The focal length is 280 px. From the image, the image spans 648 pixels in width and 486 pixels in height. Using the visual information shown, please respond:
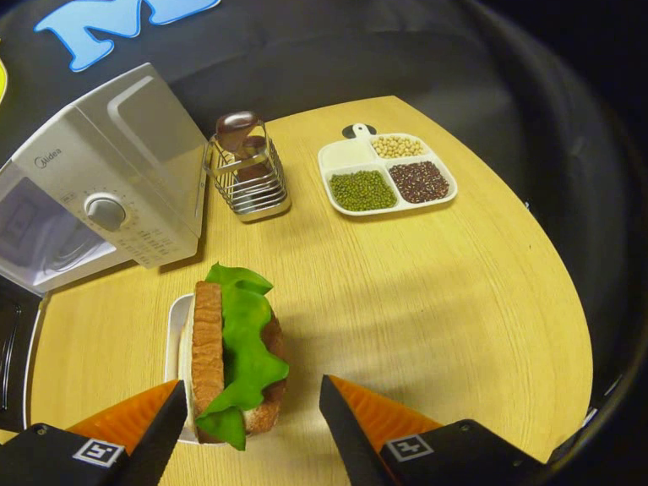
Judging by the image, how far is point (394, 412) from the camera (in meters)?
0.10

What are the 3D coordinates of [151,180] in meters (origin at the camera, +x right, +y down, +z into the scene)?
(-0.166, -0.077, 0.224)

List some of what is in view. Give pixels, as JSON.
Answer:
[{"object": "small white dish", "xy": [175, 341]}, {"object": "wire rack", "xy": [249, 182]}, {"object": "sandwich", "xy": [234, 356]}]

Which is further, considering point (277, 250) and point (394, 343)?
point (277, 250)

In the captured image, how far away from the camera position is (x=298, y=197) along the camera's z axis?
34.8 cm

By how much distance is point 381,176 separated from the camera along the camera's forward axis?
1.079 ft

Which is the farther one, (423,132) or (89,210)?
(423,132)

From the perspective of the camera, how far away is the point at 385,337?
0.23 meters

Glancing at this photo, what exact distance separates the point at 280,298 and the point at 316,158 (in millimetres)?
252

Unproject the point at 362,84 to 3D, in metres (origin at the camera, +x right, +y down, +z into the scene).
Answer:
(0.114, -0.395, 0.505)

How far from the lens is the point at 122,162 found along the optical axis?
0.601 ft

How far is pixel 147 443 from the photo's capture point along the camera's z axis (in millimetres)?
56

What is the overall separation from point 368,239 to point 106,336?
366mm

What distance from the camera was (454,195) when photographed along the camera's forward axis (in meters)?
0.29

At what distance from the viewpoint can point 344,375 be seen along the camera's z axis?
209 mm

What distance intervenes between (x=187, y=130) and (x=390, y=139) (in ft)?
1.01

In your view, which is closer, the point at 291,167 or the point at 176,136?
the point at 176,136

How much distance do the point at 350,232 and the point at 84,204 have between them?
28.0 cm
